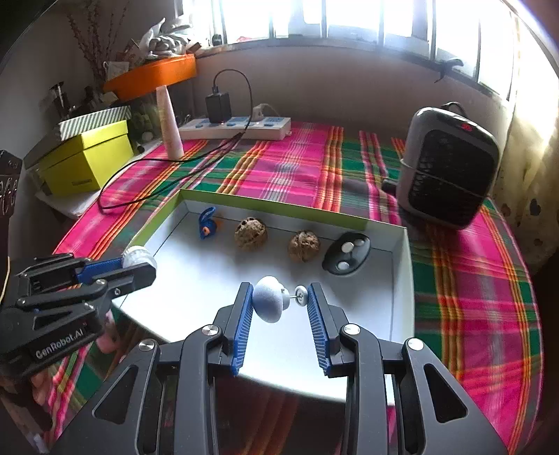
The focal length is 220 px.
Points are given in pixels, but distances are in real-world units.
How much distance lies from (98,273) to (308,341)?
0.551 feet

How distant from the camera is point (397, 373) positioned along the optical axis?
0.199 feet

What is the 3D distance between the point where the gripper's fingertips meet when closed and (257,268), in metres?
0.064

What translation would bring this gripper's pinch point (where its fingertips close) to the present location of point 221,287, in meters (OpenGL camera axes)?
(-0.050, -0.009, -0.049)

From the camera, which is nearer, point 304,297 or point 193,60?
point 304,297

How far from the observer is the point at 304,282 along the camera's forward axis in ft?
0.584

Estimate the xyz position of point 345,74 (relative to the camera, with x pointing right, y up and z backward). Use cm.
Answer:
(16.1, 38.3, -38.9)

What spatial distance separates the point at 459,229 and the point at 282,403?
10.52 inches

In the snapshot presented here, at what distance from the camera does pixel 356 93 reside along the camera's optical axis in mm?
413

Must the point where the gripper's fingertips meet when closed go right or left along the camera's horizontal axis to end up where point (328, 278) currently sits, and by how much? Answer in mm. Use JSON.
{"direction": "right", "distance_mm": 42}

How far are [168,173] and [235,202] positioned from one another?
196 mm

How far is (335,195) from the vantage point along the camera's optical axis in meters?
0.259

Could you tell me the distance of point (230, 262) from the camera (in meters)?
0.196

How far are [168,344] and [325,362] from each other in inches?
2.47

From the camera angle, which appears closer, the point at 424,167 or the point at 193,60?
the point at 424,167

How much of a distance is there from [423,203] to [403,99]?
1.195ft

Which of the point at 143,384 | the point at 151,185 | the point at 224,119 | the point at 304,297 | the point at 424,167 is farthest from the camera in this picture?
the point at 224,119

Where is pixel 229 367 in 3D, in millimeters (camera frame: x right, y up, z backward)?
(-17, -47, -65)

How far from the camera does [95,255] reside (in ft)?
0.682

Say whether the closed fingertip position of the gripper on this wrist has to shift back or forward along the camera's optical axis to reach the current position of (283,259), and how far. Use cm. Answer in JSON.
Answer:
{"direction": "forward", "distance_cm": 6.6}

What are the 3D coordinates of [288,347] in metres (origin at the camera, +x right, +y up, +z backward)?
(0.007, -0.082, -0.142)

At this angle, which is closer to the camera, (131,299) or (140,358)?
(140,358)

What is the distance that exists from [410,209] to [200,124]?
1.448 feet

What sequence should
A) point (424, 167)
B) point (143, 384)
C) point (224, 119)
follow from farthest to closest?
point (224, 119) > point (424, 167) > point (143, 384)

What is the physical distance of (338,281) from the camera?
6.95 inches

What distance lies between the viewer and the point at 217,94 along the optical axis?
36.9cm

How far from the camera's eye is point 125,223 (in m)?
0.247
